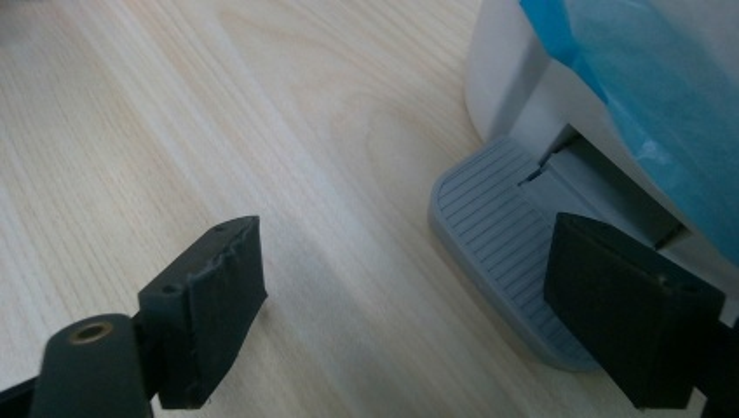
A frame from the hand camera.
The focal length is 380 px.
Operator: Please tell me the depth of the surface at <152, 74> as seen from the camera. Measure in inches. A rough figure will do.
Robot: 6 inches
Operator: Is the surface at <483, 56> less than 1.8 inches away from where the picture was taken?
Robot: No
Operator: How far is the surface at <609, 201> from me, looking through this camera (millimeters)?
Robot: 97 millimeters
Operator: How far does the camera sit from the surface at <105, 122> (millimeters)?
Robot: 136 millimeters
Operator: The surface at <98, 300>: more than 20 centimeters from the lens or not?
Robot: No
